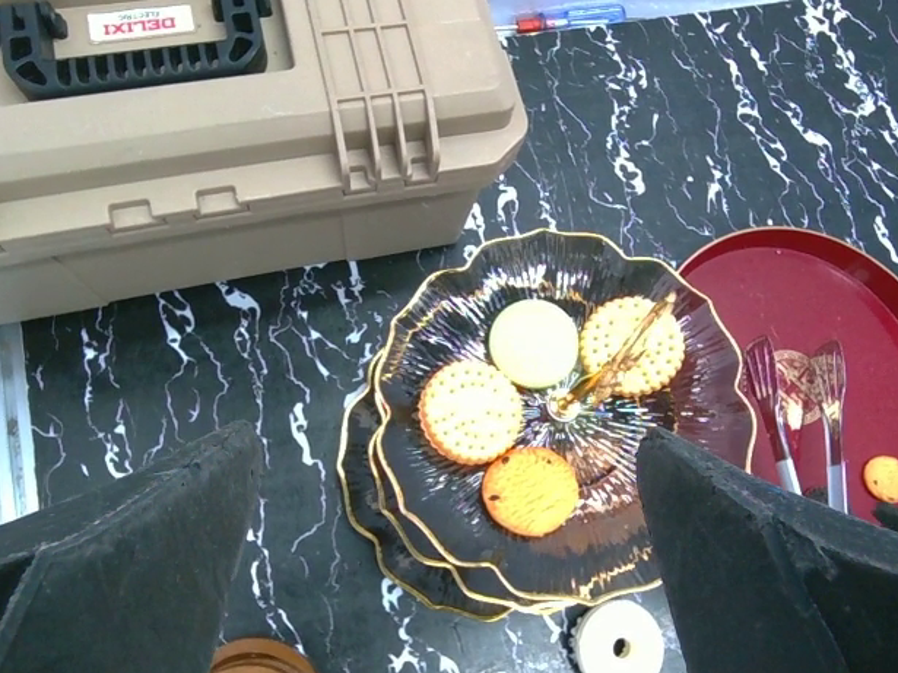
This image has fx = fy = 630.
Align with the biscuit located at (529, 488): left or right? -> right
